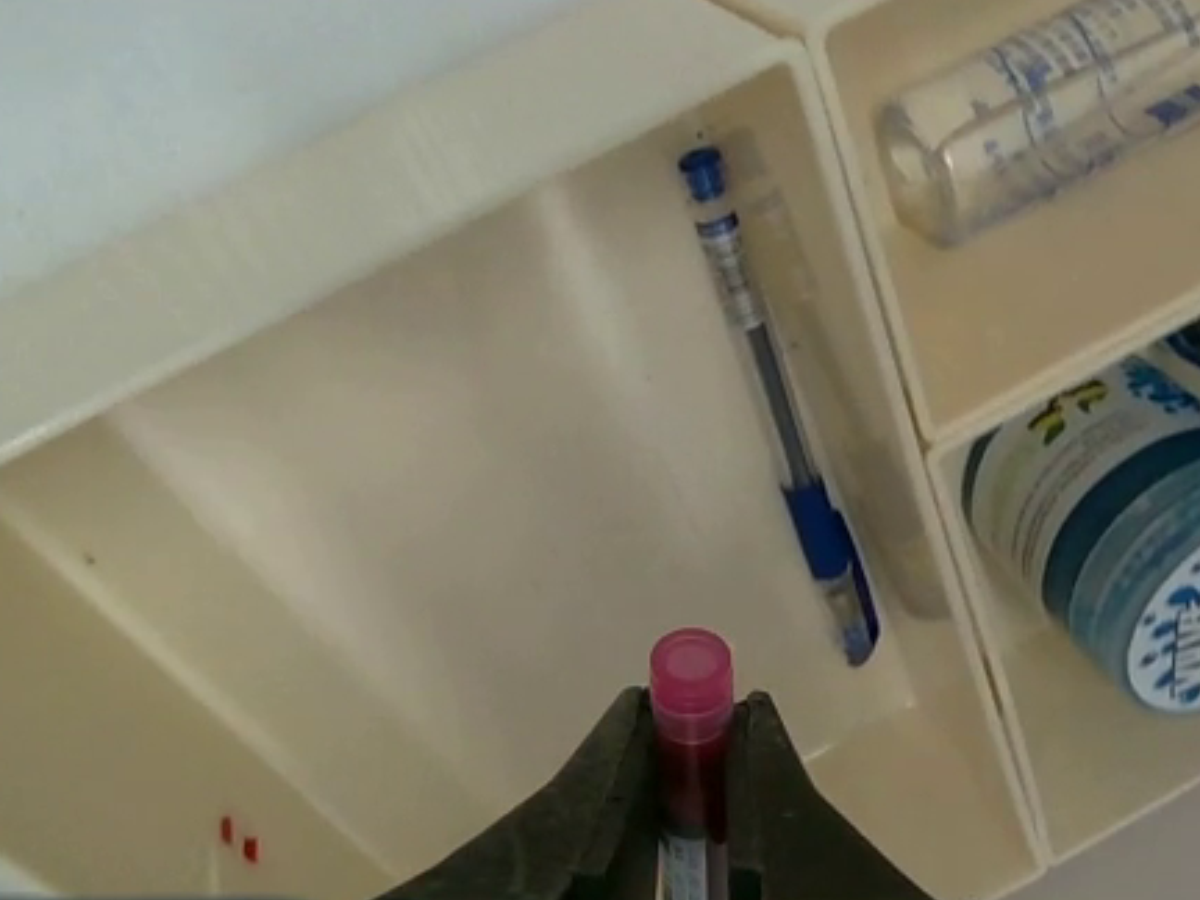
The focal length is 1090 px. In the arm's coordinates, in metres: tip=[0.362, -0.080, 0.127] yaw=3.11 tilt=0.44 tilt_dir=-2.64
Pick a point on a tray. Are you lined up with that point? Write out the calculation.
Tray: at (381, 206)
Going straight down, the gripper lands at: (520, 369)
Error right in the image ≈ -0.025 m
Error up in the image ≈ 0.054 m
Image right, in the arm's axes = (cos(yaw), sin(yaw)) = (cos(3.11), sin(3.11)) = (-1.000, 0.032)
Image up, in the arm's axes = (-sin(yaw), cos(yaw)) = (-0.032, -1.000)
Move = error right × image right + error up × image up = -0.025 × (-1.000, 0.032) + 0.054 × (-0.032, -1.000) = (0.023, -0.055) m
Goal = tip + move = (0.362, -0.080) + (0.023, -0.055) = (0.385, -0.135) m
Length of the move = √(0.023² + (-0.055)²) = 0.060 m
Lined up (within 0.02 m)? 0.060 ≥ 0.02, so no
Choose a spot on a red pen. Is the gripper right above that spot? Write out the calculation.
Red pen: at (690, 673)
Going straight down, the gripper lands at: (520, 369)
Error right in the image ≈ -0.005 m (measured parallel to the ground, though from here the point appears right of the landing spot)
Error up in the image ≈ 0.019 m (measured parallel to the ground, though from here the point appears below the landing spot)
Image right, in the arm's axes = (cos(yaw), sin(yaw)) = (cos(3.11), sin(3.11)) = (-1.000, 0.032)
Image up, in the arm's axes = (-sin(yaw), cos(yaw)) = (-0.032, -1.000)
Move = error right × image right + error up × image up = -0.005 × (-1.000, 0.032) + 0.019 × (-0.032, -1.000) = (0.004, -0.019) m
Goal = tip + move = (0.362, -0.080) + (0.004, -0.019) = (0.366, -0.099) m
Length of the move = √(0.004² + (-0.019)²) = 0.019 m
Lined up (within 0.02 m)? 0.019 < 0.02, so yes
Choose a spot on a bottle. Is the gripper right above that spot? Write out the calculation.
Bottle: at (1131, 54)
Going straight down, the gripper lands at: (520, 369)
Error right in the image ≈ 0.122 m
Error up in the image ≈ 0.057 m
Image right, in the arm's axes = (cos(yaw), sin(yaw)) = (cos(3.11), sin(3.11)) = (-1.000, 0.032)
Image up, in the arm's axes = (-sin(yaw), cos(yaw)) = (-0.032, -1.000)
Move = error right × image right + error up × image up = 0.122 × (-1.000, 0.032) + 0.057 × (-0.032, -1.000) = (-0.124, -0.053) m
Goal = tip + move = (0.362, -0.080) + (-0.124, -0.053) = (0.238, -0.133) m
Length of the move = √((-0.124)² + (-0.053)²) = 0.135 m
Lined up (within 0.02 m)? 0.135 ≥ 0.02, so no
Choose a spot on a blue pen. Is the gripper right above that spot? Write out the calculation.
Blue pen: at (781, 431)
Going straight down, the gripper lands at: (520, 369)
Error right in the image ≈ 0.057 m
Error up in the image ≈ -0.023 m
Image right, in the arm's axes = (cos(yaw), sin(yaw)) = (cos(3.11), sin(3.11)) = (-1.000, 0.032)
Image up, in the arm's axes = (-sin(yaw), cos(yaw)) = (-0.032, -1.000)
Move = error right × image right + error up × image up = 0.057 × (-1.000, 0.032) + (-0.023) × (-0.032, -1.000) = (-0.056, 0.025) m
Goal = tip + move = (0.362, -0.080) + (-0.056, 0.025) = (0.306, -0.055) m
Length of the move = √((-0.056)² + 0.025²) = 0.061 m
Lined up (within 0.02 m)? 0.061 ≥ 0.02, so no
